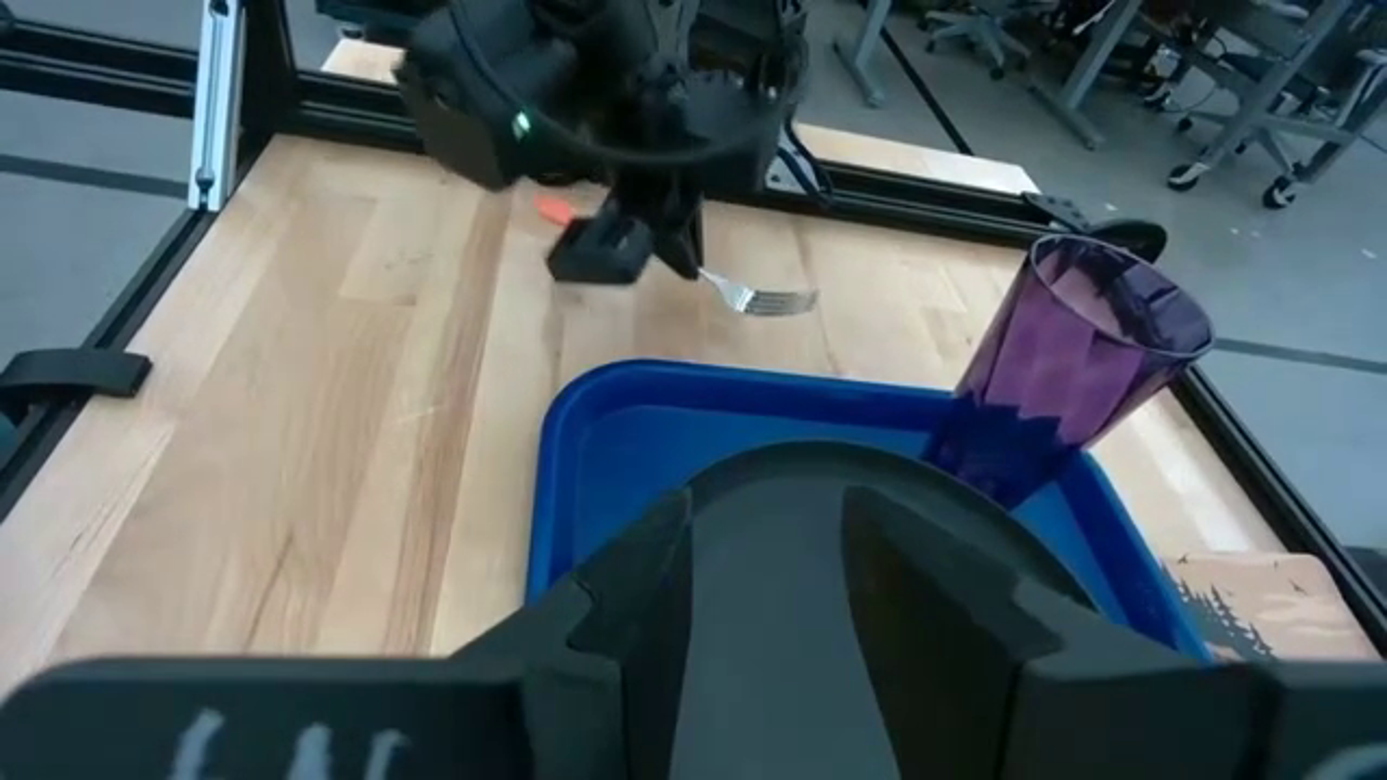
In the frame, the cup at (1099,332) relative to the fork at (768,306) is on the right.
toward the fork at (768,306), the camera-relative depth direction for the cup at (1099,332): farther
